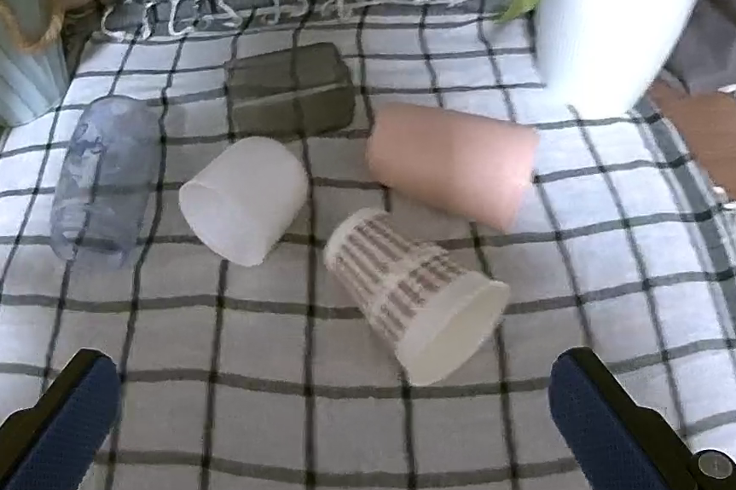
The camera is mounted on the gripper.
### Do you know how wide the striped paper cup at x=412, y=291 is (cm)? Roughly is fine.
6 centimetres.

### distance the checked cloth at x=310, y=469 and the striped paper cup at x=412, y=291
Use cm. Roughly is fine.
11 centimetres.

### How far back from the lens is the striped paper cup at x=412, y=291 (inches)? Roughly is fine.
10 inches.

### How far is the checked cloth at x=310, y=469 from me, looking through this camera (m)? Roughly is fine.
0.26 metres.

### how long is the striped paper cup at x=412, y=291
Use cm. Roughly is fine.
11 centimetres.

